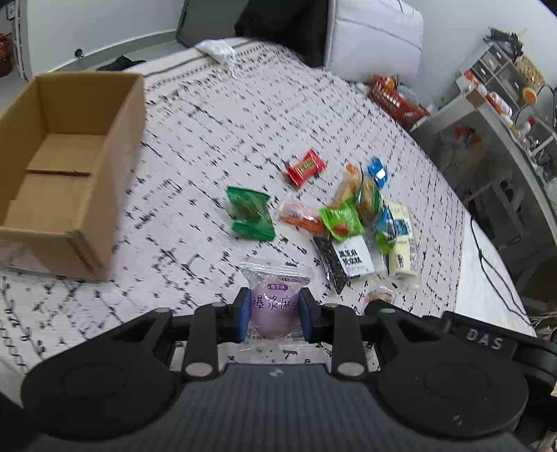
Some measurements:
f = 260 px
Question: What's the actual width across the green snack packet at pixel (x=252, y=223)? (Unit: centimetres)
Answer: To grasp the green snack packet at pixel (x=252, y=223), the gripper must open about 3.5 cm.

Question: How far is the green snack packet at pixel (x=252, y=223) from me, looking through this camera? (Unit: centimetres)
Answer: Measured from the camera, the green snack packet at pixel (x=252, y=223) is 25.8 cm away.

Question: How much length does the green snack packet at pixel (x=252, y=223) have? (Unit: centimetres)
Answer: The real-world length of the green snack packet at pixel (x=252, y=223) comes to approximately 5.3 cm.

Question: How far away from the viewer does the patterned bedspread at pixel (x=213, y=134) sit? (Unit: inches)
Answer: Seen from the camera, the patterned bedspread at pixel (x=213, y=134) lies at a depth of 13.1 in.

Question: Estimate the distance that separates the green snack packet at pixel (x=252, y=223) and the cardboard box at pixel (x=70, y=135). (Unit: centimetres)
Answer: The distance separating the green snack packet at pixel (x=252, y=223) and the cardboard box at pixel (x=70, y=135) is roughly 27.7 cm.

